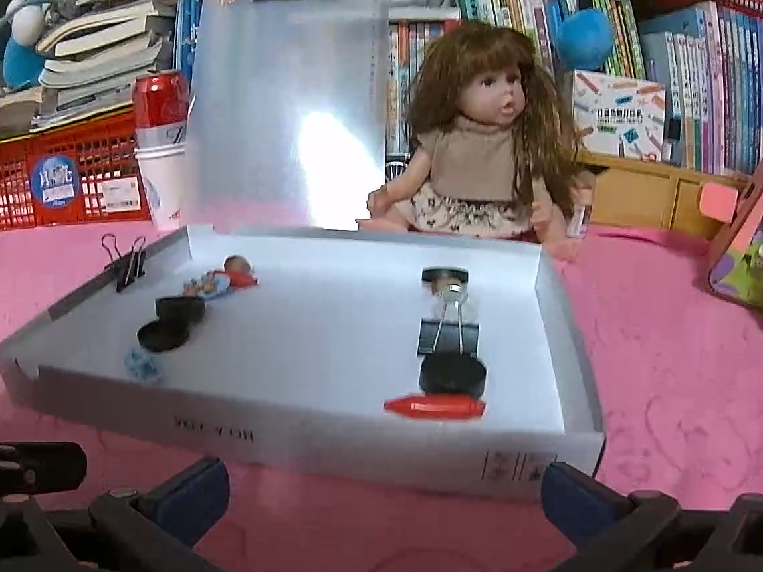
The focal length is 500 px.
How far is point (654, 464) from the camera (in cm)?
20.5
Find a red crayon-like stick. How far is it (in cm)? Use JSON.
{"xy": [441, 407], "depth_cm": 22.7}
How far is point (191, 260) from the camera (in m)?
0.41
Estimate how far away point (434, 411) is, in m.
0.23
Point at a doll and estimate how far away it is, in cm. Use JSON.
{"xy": [493, 137], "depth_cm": 45.4}
